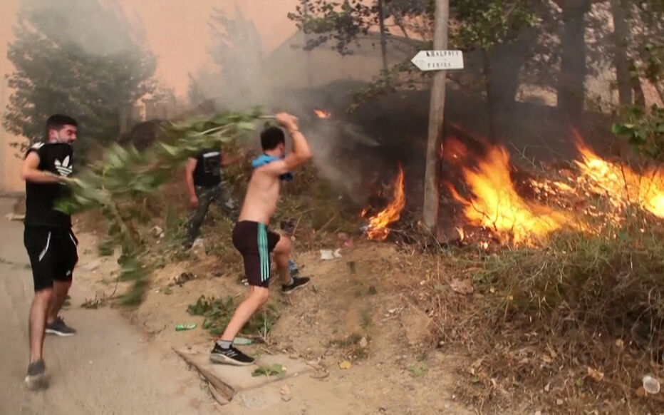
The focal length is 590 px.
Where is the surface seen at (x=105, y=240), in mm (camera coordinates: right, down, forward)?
(-1552, 227, 4047)

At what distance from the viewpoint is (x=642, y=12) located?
21.5 ft

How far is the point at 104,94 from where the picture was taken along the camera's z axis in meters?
9.62

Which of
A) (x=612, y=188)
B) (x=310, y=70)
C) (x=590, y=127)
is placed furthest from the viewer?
(x=310, y=70)

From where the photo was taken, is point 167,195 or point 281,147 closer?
point 281,147

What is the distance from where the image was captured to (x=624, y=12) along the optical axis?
6945mm

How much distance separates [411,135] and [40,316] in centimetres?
562

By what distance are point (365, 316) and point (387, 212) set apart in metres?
2.36

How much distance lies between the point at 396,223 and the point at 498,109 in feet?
9.48

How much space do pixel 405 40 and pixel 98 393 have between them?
19.8 feet

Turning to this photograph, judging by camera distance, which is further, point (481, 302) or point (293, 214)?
point (293, 214)

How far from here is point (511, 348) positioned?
162 inches

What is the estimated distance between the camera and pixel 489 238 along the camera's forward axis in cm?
598

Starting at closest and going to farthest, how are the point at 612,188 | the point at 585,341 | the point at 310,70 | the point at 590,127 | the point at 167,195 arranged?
the point at 585,341 → the point at 612,188 → the point at 167,195 → the point at 590,127 → the point at 310,70

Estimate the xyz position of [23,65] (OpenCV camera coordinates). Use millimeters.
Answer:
(-4967, -2286, 9516)

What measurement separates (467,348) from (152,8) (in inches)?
288

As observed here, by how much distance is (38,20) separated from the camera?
9.12m

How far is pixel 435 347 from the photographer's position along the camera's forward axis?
173 inches

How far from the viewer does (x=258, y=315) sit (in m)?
5.02

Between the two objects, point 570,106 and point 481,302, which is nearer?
point 481,302

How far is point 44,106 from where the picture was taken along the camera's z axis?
9719 mm

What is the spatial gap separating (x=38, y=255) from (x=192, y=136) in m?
1.43

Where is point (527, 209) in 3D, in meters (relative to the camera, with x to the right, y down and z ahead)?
(1.95, 0.02, 5.91)
